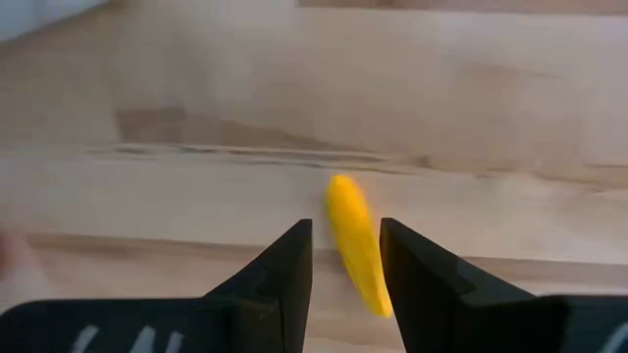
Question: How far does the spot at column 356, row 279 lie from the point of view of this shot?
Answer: 0.126 m

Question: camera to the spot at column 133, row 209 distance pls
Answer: 0.127 m

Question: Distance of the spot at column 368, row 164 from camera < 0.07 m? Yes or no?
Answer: no

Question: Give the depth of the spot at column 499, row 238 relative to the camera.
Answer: 0.126 m

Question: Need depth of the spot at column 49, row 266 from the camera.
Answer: 0.145 m

